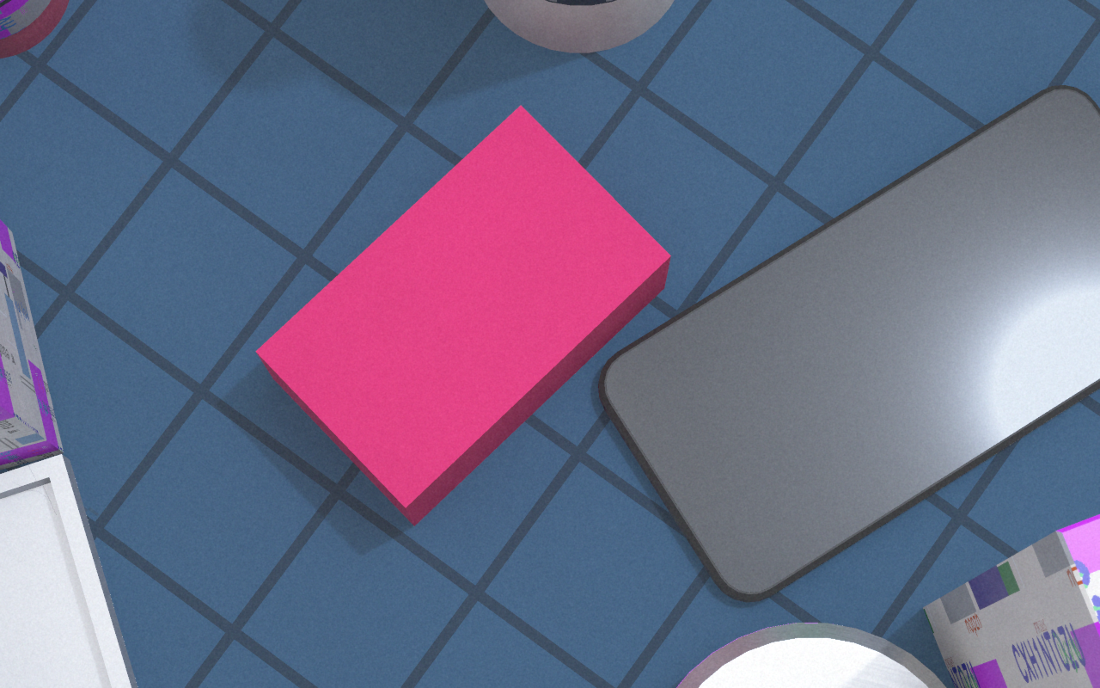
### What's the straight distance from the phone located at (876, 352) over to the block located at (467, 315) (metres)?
~0.11 m

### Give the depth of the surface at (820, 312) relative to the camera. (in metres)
~0.65 m

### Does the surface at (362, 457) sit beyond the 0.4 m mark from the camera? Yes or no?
Yes

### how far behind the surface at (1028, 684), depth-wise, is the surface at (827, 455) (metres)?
~0.10 m

